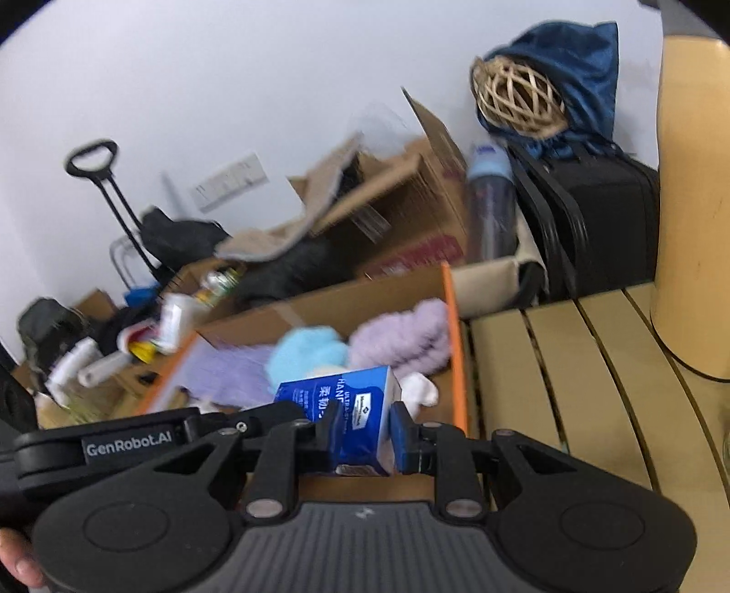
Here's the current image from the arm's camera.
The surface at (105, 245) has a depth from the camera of 0.995 m.
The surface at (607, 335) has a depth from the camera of 0.245 m.
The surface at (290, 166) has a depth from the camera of 0.795 m.
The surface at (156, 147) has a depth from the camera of 0.766 m.
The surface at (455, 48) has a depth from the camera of 0.549 m.
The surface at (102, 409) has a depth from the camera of 0.465 m.
